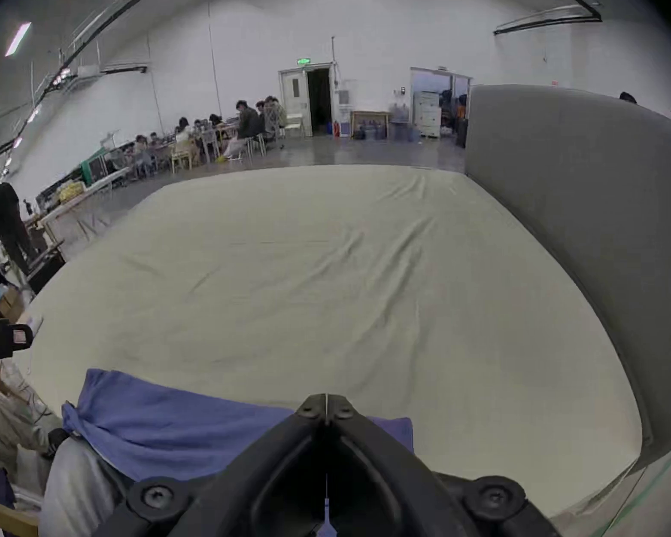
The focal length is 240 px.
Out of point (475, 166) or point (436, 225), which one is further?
point (475, 166)

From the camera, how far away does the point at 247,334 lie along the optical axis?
39.0cm

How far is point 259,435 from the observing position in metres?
0.248

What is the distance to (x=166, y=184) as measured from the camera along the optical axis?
3909 mm

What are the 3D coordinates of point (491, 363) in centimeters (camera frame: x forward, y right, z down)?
(31.7, 25.0, 14.5)

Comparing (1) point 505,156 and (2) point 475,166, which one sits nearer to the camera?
(1) point 505,156

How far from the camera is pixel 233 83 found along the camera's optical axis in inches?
211.83

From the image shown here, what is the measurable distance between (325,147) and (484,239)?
511.0cm

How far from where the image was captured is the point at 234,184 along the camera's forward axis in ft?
3.795

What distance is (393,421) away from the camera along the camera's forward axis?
263mm

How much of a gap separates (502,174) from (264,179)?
3.583ft

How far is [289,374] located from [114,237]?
3.682ft

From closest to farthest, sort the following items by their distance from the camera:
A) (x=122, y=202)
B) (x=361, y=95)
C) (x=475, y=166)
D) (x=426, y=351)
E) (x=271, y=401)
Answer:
(x=271, y=401)
(x=426, y=351)
(x=475, y=166)
(x=122, y=202)
(x=361, y=95)

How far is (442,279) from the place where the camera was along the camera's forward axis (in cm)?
48.7

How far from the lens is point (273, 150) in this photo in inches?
197.28

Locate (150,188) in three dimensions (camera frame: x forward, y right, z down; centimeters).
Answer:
(401.7, -387.2, -179.6)

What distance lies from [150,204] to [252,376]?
1.355 meters

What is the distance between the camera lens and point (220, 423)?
10.15 inches

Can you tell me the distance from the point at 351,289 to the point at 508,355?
1.034ft

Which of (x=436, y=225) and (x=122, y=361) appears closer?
(x=122, y=361)

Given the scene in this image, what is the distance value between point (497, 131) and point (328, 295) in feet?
3.278

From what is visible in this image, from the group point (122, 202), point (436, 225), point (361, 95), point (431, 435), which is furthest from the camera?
point (361, 95)

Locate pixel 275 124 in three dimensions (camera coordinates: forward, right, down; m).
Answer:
(4.632, -1.247, -3.148)
